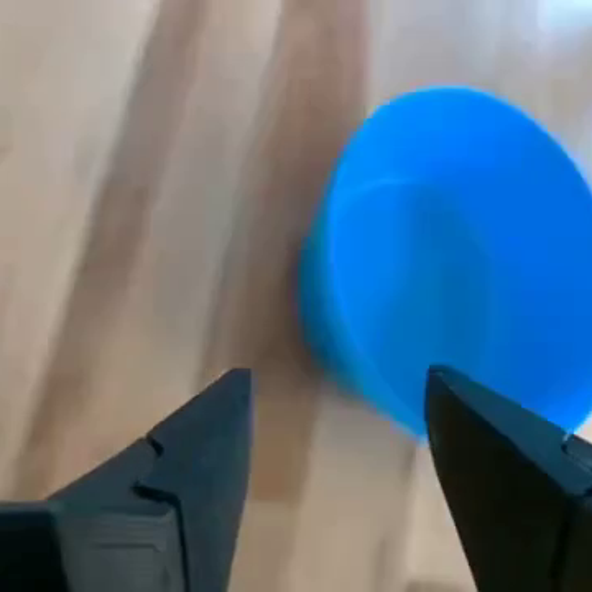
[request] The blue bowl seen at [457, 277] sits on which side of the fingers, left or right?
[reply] Right.
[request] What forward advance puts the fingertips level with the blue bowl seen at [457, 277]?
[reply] Approximately 99 millimetres.
